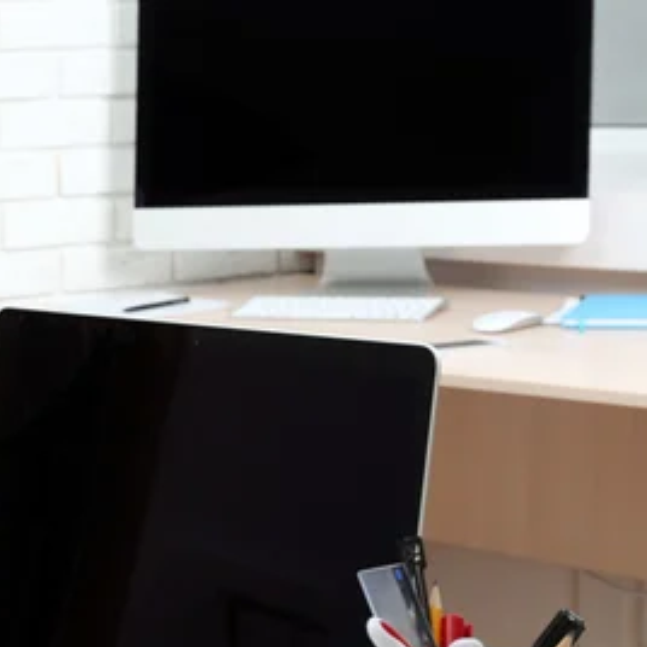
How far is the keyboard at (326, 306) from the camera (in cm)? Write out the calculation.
Edges: (240, 306), (441, 309)
Actual size across the line of sight ~ 21.3 cm
Size in pixels = sqrt((441 - 240)**2 + (309 - 306)**2) = 201 px
Focal length ~ 4030 px
Distance = focal length * actual size / size in pixels = 4030 * 21.3 / 201 = 427.1 cm
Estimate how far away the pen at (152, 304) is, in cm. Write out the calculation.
Edges: (123, 309), (190, 299)
Actual size across the line of sight ~ 7.5 cm
Size in pixels = sqrt((190 - 123)**2 + (309 - 299)**2) = 68 px
Distance = focal length * actual size / size in pixels = 4030 * 7.5 / 68 = 444.5 cm
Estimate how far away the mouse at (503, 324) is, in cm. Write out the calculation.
Edges: (471, 326), (544, 318)
Actual size across the line of sight ~ 7.5 cm
Size in pixels = sqrt((544 - 471)**2 + (326 - 318)**2) = 73 px
Distance = focal length * actual size / size in pixels = 4030 * 7.5 / 73 = 414.0 cm
